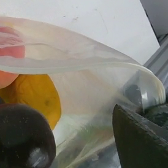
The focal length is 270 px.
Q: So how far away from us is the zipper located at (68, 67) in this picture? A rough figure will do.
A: 6 in
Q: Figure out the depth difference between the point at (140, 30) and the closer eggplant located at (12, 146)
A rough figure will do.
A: 18 in
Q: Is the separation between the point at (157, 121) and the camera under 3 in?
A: nope
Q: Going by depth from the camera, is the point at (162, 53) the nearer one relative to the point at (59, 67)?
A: nope
